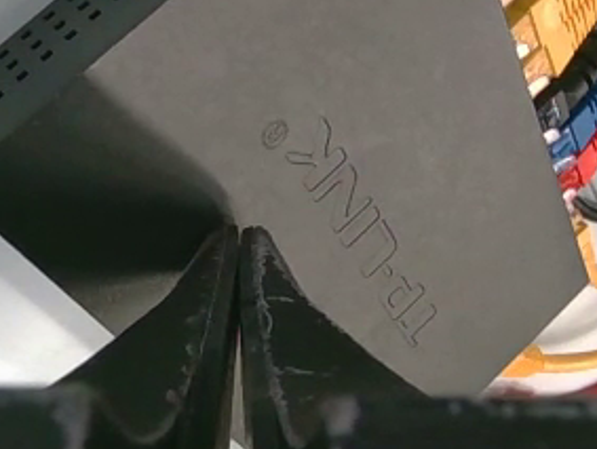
How far is pixel 214,319 from where the picture was taken?
a. 0.159 m
b. 0.069 m
c. 0.240 m
d. 0.105 m
d.

Estimate how far from the lens pixel 150,357 is.
a. 0.090 m
b. 0.048 m
a.

Nearer to camera: pixel 332,230, or pixel 230,239?
a. pixel 230,239
b. pixel 332,230
a.

Find the distance between pixel 287,304 and the camera.
a. 0.109 m
b. 0.238 m
a.

Pixel 593,87 or pixel 437,76: which one is nearer the camera?
a. pixel 437,76
b. pixel 593,87
a.

Pixel 332,230 and pixel 437,76: distance?
a. 0.080 m
b. 0.038 m
b.

What distance separates pixel 230,239 from pixel 593,87?
a. 0.122 m
b. 0.061 m
a.

